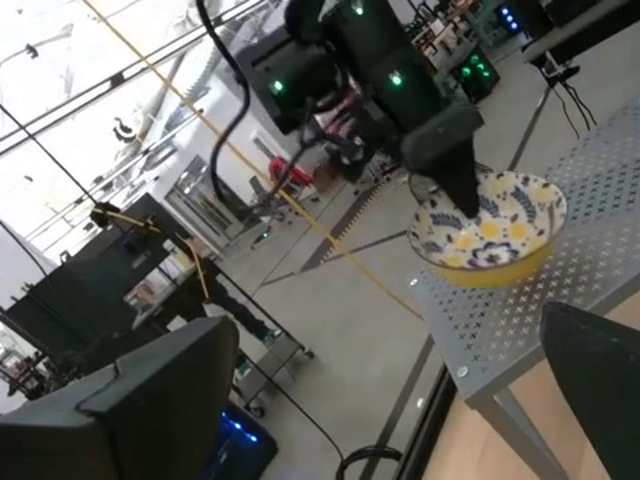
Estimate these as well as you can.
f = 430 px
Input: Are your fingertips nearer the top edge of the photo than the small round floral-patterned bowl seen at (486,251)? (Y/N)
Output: N.
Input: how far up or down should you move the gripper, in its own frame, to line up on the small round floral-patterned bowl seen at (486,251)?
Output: Down: 7.3 centimeters.
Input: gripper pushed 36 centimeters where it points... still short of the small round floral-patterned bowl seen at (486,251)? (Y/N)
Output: N.
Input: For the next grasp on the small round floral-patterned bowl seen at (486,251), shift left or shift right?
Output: Right.
